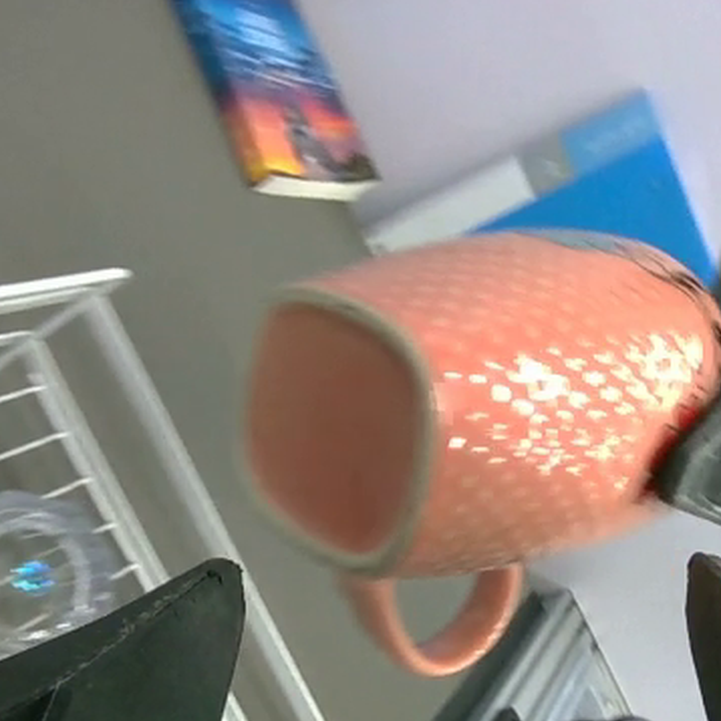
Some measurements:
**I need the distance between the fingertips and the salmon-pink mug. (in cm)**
Approximately 3.5 centimeters

